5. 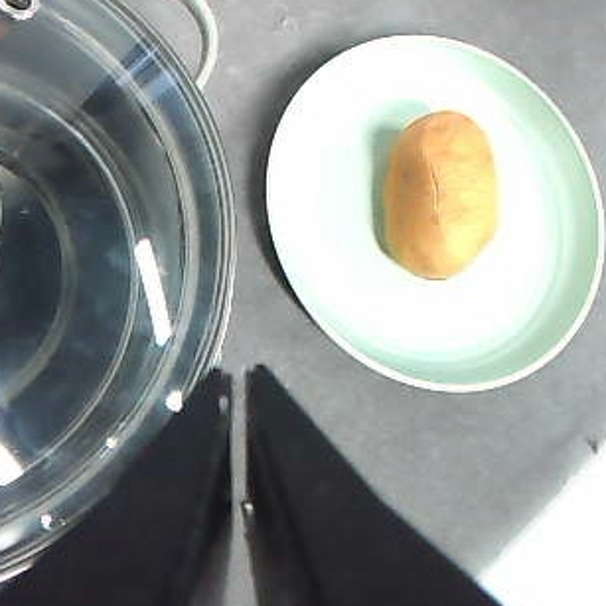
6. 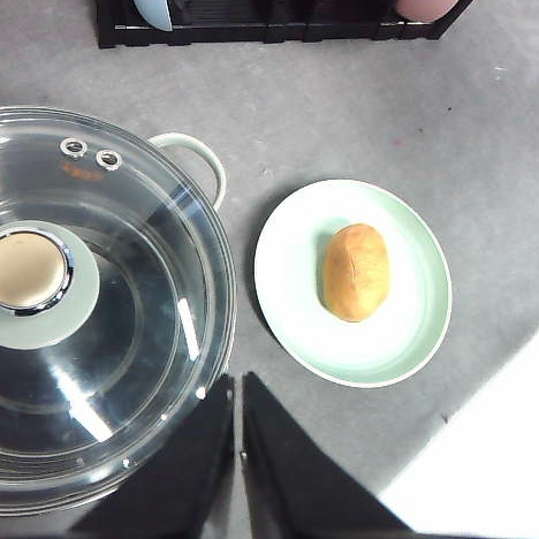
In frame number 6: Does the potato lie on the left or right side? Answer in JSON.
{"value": "right"}

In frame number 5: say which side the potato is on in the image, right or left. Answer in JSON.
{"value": "right"}

